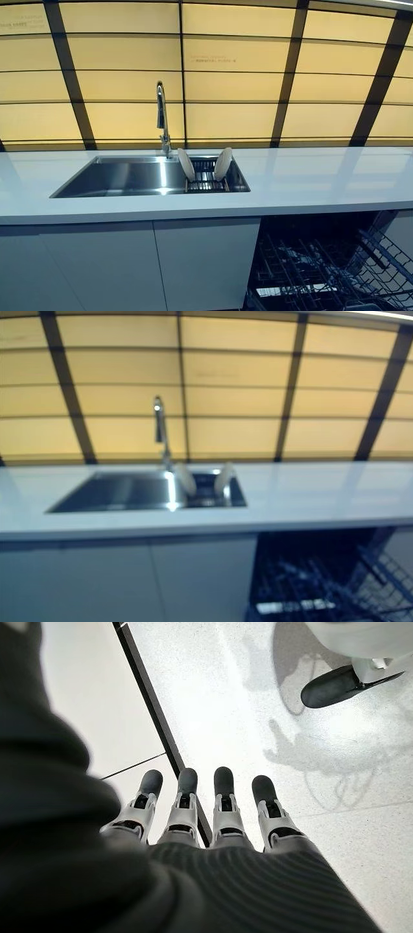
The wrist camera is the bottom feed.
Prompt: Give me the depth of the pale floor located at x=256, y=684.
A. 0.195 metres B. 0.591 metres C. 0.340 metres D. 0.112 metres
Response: B

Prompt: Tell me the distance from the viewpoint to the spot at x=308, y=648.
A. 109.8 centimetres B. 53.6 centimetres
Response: B

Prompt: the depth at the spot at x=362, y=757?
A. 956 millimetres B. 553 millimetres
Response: B

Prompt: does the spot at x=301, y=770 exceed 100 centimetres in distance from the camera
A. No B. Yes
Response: A

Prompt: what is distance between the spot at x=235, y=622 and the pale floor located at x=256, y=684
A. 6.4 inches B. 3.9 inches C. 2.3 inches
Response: A

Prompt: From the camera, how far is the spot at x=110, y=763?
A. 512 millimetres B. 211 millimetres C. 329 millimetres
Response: A

